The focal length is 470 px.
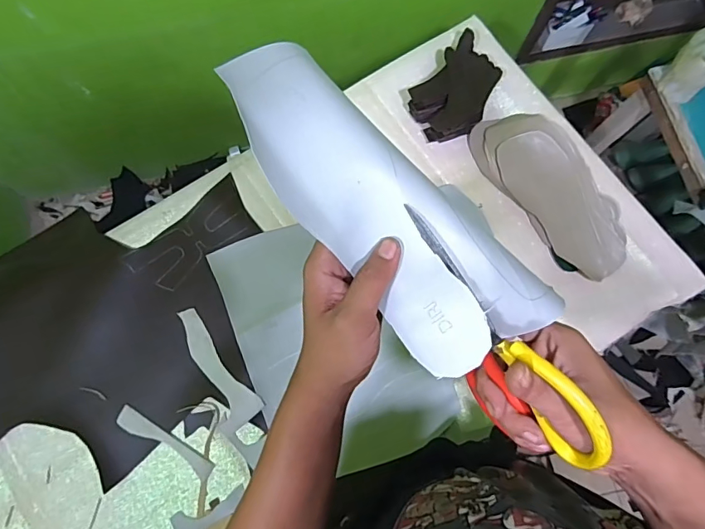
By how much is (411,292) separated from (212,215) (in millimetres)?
531

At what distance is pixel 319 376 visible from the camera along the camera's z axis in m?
0.33

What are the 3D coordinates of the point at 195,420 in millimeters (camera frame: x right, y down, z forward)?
(-232, 231, 702)

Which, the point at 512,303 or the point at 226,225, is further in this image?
the point at 226,225

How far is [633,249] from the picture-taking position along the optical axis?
0.75m

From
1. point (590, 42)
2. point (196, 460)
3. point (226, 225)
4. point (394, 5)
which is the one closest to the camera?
point (196, 460)

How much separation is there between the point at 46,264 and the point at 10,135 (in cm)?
66.3

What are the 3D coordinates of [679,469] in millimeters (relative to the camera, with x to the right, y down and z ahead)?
(211, 132, 306)

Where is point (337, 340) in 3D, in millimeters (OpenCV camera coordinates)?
(-10, 50, 312)

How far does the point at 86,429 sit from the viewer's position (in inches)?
26.96

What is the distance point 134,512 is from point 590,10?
150.5 cm

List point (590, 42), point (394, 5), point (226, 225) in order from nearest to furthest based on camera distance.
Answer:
point (226, 225) → point (394, 5) → point (590, 42)

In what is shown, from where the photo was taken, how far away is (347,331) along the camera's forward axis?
1.004 feet

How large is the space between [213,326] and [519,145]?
0.57m

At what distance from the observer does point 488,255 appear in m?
0.34

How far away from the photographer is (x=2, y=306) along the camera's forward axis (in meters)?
0.75

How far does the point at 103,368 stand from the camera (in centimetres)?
71.4

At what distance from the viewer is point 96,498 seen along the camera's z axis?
66.5 cm

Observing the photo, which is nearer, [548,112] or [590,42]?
[548,112]

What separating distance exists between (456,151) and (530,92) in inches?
6.53

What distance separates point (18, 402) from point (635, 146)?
1.56 m

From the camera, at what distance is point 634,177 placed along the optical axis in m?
1.25
